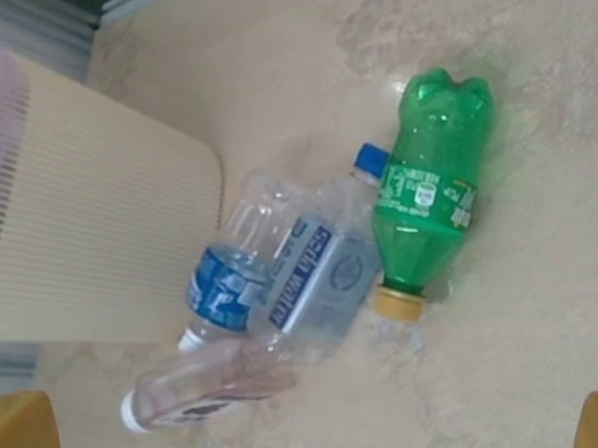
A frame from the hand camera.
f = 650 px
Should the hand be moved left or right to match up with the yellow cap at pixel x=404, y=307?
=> right
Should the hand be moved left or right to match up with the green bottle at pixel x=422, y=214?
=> right
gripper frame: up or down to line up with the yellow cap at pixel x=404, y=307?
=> down
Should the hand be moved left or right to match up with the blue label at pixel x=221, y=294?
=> left
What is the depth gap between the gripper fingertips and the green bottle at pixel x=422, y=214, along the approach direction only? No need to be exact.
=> 28cm
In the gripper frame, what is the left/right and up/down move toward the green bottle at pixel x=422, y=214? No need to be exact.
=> right by 6cm, then down by 12cm
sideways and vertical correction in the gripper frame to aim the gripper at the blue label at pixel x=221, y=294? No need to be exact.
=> left by 7cm, then down by 22cm
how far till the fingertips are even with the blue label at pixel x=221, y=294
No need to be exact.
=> 33cm
